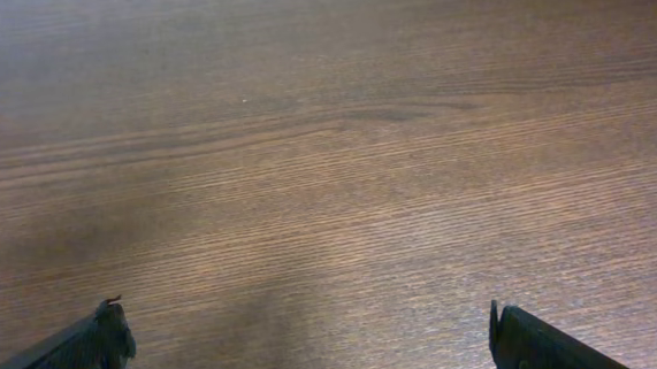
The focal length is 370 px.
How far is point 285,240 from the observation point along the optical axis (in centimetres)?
21.3

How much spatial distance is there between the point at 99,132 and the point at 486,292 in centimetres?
26.8

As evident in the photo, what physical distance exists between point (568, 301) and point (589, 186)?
3.18 inches

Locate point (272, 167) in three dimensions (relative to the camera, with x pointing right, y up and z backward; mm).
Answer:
(-37, 11, -241)

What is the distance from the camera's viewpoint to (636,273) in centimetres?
20.5

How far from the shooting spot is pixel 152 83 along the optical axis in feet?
0.937

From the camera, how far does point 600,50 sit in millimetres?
311

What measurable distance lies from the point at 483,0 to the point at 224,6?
0.240 meters

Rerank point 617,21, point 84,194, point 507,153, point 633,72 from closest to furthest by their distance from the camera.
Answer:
1. point 84,194
2. point 507,153
3. point 633,72
4. point 617,21

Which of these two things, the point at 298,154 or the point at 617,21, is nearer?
the point at 298,154

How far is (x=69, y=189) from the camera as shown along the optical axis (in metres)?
0.230

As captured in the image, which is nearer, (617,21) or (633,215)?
(633,215)

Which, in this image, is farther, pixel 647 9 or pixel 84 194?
pixel 647 9

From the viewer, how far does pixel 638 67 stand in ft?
0.982

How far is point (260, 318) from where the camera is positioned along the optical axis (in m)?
0.188

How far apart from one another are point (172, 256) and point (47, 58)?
230mm

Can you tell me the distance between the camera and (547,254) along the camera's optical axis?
21.0cm

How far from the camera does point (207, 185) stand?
9.18 inches

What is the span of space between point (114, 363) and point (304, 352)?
0.109 meters

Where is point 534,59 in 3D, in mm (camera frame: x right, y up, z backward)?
(164, 100, -304)

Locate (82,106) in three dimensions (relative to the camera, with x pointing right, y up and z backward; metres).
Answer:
(-0.185, 0.059, -0.271)

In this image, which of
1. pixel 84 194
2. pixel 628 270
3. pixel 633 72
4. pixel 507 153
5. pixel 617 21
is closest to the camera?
pixel 628 270

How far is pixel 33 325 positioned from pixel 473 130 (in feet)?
0.935
